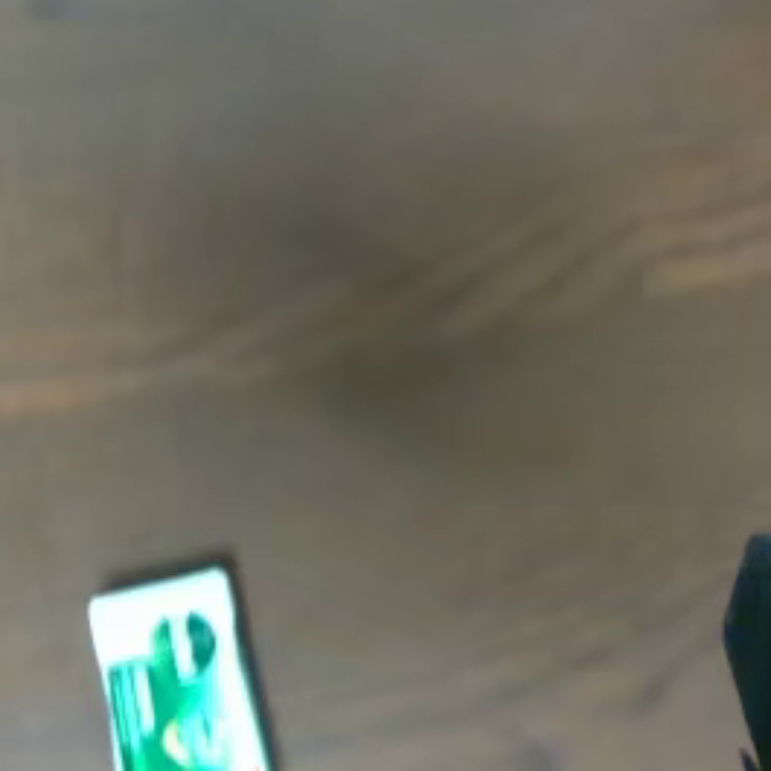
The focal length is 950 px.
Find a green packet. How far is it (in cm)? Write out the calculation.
Pixel: (164, 624)
Edges: (106, 700), (249, 676)
Size in the image = sqrt((249 - 106)^2 + (700 - 676)^2) = 145 px
Actual size: about 5.5 cm
Depth = focal length * actual size / size in the image = 950 * 5.5 / 145 = 36.0 cm
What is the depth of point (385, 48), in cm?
55.6
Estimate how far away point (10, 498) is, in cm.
42.5
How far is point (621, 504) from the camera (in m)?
0.425
